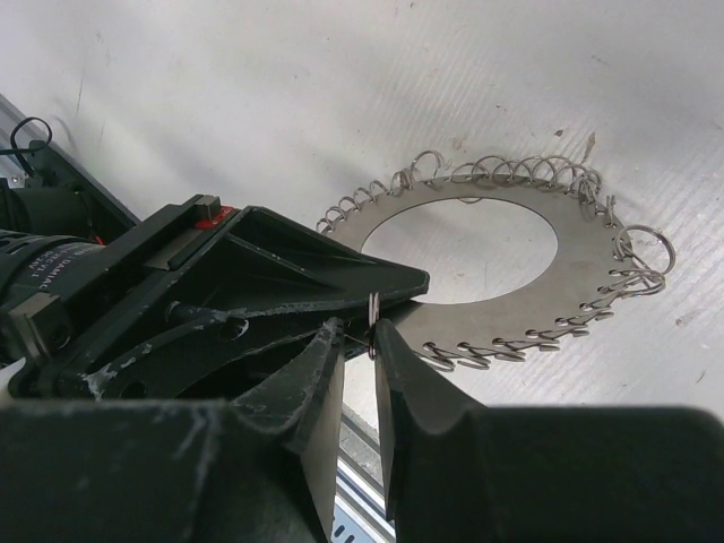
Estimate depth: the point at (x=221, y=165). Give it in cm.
34.3 cm
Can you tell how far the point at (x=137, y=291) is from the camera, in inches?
5.2 in
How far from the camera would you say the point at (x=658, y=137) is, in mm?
206 mm
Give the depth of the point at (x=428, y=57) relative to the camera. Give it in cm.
24.9 cm
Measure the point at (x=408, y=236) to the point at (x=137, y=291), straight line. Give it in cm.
17.9 cm
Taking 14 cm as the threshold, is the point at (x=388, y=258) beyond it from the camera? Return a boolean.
true
